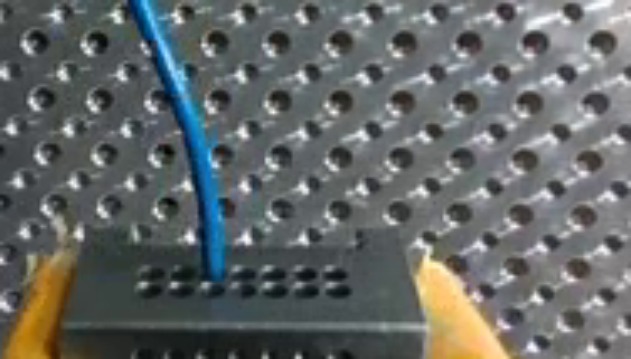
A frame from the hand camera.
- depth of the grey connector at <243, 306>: 4.4 inches.
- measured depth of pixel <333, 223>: 13.8 inches.
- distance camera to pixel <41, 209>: 13.8 inches.
